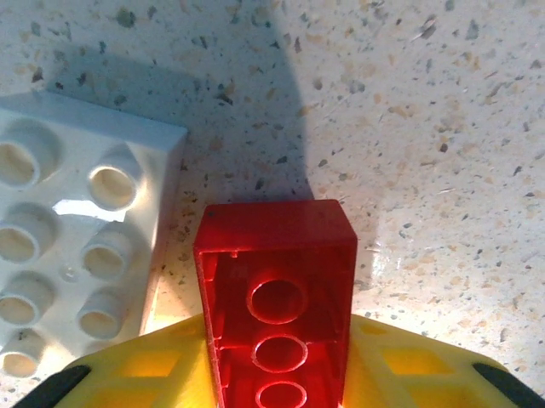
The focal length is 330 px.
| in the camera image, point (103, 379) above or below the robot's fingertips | below |
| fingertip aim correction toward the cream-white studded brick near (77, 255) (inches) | 1.6 left, then 1.3 up |
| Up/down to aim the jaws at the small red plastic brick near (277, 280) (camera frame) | up |
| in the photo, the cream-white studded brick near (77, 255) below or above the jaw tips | above |
